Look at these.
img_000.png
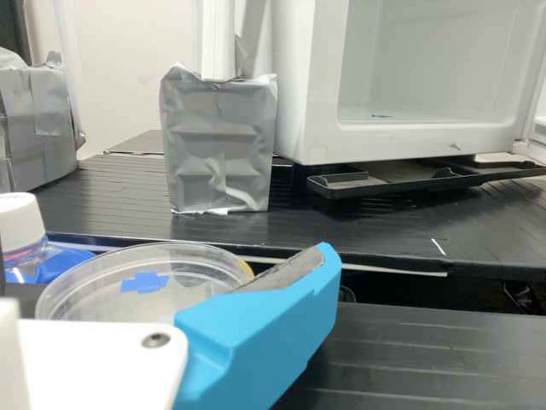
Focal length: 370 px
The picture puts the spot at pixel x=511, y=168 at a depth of 457 mm.
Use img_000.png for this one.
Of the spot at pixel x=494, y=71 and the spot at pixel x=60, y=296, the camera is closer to the spot at pixel x=60, y=296.
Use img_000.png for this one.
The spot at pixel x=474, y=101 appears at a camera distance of 486 mm.
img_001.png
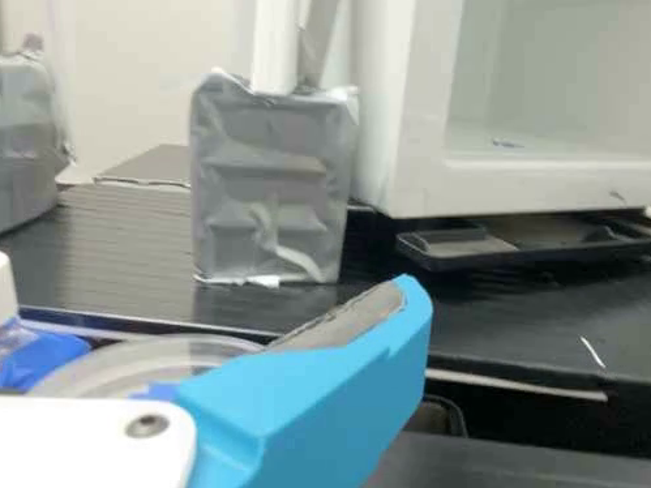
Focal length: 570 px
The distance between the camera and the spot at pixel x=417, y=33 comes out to 313 mm.
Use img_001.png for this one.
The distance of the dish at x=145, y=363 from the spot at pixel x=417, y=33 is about 224 mm.
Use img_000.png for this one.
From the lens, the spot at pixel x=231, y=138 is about 311 mm away.
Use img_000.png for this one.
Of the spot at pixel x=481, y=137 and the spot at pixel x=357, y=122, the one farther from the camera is the spot at pixel x=481, y=137.
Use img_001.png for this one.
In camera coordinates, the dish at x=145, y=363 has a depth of 212 mm.
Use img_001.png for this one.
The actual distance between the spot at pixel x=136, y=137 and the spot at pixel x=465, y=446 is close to 1066 mm.
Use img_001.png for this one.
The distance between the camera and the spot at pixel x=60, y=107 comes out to 420 mm.
